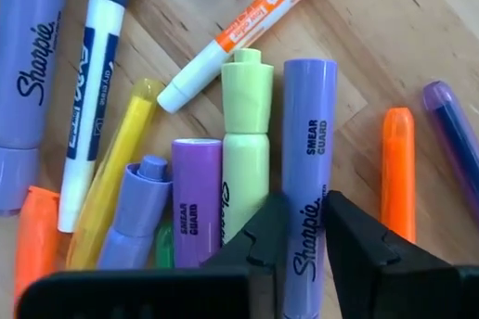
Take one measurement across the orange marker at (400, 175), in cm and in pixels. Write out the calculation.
True size ≈ 1.0 cm
Opposite edges: (380, 175), (415, 175)
Size in the image = 415 − 380 = 35 px
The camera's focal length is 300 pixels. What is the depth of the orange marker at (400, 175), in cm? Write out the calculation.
Distance from the camera = focal length × true size ÷ size in the image = 300 × 1.0 ÷ 35 = 8.6 cm
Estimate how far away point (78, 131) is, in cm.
9.2
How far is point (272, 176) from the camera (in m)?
0.10
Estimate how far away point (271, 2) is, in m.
0.09
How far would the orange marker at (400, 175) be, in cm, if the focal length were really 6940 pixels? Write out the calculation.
Distance from the camera = focal length × true size ÷ size in the image = 6940 × 1.0 ÷ 35 = 198.3 cm
